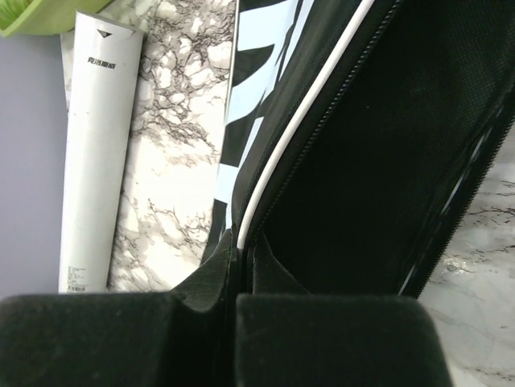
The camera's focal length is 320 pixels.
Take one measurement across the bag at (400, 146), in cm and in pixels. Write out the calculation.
True span ~ 19.9 cm
Edges: (223, 142), (497, 149)
Apparent span = sqrt((497 - 223)**2 + (149 - 142)**2) = 274 px
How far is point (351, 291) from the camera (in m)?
0.18
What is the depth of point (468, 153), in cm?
15.5
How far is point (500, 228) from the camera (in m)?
0.17
